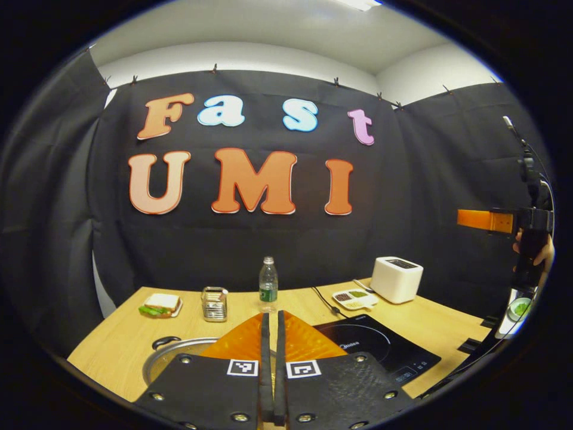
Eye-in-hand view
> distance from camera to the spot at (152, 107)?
647 millimeters.
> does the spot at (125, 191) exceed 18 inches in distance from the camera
Yes.
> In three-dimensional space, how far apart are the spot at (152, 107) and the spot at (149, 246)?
809 millimeters.
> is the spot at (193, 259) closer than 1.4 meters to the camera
Yes.
